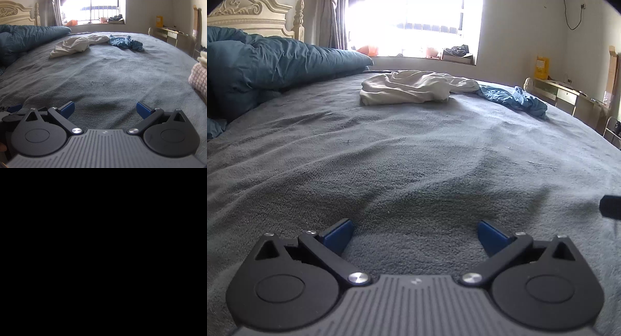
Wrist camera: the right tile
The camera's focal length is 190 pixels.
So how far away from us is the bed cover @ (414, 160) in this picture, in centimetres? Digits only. 22.4
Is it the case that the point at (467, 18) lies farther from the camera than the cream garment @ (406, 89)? yes
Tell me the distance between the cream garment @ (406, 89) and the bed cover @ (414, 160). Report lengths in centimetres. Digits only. 33.7
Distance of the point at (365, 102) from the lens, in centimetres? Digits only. 45.0
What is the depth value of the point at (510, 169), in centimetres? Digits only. 21.5
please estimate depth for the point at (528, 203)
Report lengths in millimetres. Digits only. 164
